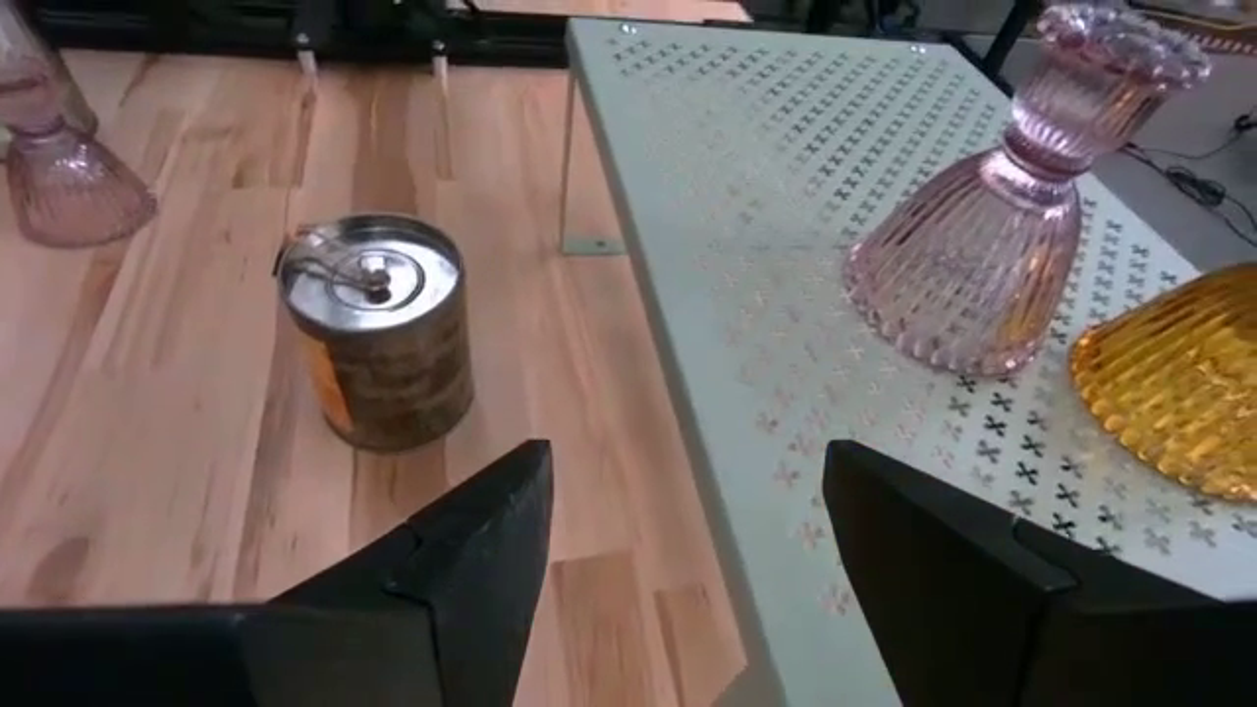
real length of the tin near [368, 268] = 11.0 centimeters
the tin near [368, 268] depth from viewpoint = 27.1 centimeters
the tin near [368, 268] - width = 6.7 centimeters
